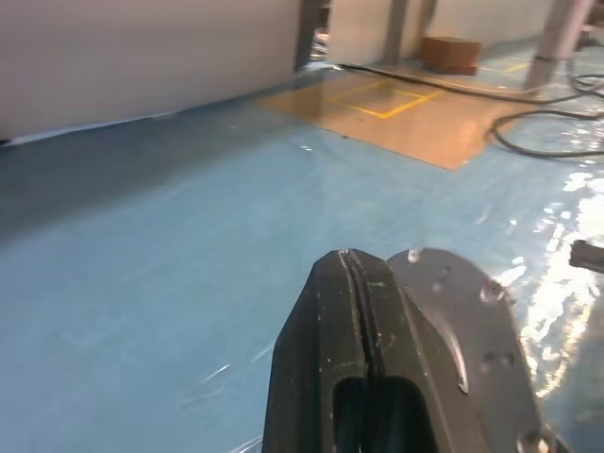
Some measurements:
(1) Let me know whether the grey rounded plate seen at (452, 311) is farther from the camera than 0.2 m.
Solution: No.
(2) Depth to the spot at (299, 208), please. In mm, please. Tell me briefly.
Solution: The spot at (299, 208) sits 328 mm from the camera.
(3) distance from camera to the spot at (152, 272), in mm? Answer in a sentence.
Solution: The distance between the lens and the spot at (152, 272) is 258 mm.
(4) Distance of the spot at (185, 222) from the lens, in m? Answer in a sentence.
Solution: Measured from the camera, the spot at (185, 222) is 0.308 m away.
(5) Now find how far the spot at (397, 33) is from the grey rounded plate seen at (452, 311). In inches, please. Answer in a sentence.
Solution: Taking depth into account, the grey rounded plate seen at (452, 311) and the spot at (397, 33) are 34.9 in apart.
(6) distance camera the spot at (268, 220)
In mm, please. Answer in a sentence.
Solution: The range from the camera to the spot at (268, 220) is 312 mm.
